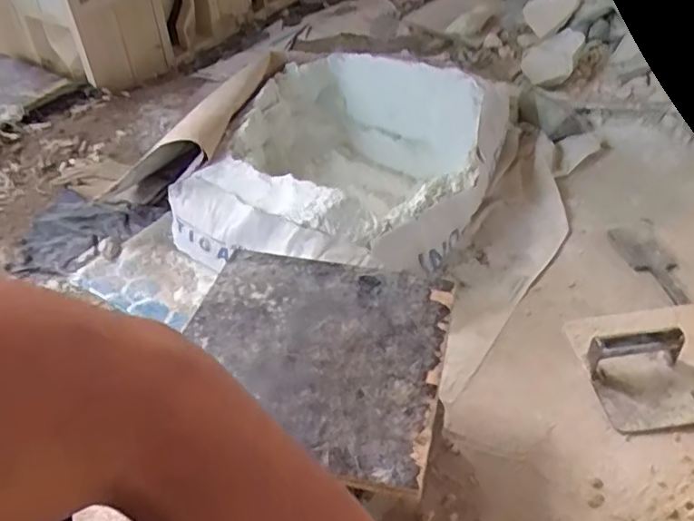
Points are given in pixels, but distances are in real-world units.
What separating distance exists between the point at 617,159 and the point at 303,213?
24.50 inches

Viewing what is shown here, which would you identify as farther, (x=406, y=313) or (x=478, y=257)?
(x=478, y=257)

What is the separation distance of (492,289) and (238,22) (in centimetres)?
119.0

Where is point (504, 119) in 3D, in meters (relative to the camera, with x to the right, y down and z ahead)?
(0.260, -0.232, 1.012)

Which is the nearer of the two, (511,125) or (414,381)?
(414,381)

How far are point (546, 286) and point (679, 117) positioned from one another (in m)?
0.534

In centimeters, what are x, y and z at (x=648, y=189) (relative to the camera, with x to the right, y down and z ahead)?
(50.0, -11.8, 102.2)

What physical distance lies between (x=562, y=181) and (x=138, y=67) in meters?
1.258

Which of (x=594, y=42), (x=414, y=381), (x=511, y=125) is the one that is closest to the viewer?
(x=414, y=381)

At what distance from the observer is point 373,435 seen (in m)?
0.493

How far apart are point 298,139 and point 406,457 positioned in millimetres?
725

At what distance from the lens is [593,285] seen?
2.759 ft

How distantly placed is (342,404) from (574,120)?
0.854 m

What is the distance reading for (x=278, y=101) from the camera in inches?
40.89

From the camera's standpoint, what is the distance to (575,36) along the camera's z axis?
1.244 meters

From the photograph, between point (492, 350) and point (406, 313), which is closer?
point (406, 313)

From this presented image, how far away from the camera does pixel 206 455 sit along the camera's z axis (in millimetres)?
225

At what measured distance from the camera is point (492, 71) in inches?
55.85

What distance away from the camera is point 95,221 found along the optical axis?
94.4 centimetres

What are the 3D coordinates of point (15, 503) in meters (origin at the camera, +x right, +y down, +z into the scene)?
(-0.098, 0.072, 0.182)

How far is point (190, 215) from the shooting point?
2.806 ft

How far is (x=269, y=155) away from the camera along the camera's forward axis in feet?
3.272

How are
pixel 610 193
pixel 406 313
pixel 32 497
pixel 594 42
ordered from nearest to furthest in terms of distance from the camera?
1. pixel 32 497
2. pixel 406 313
3. pixel 610 193
4. pixel 594 42
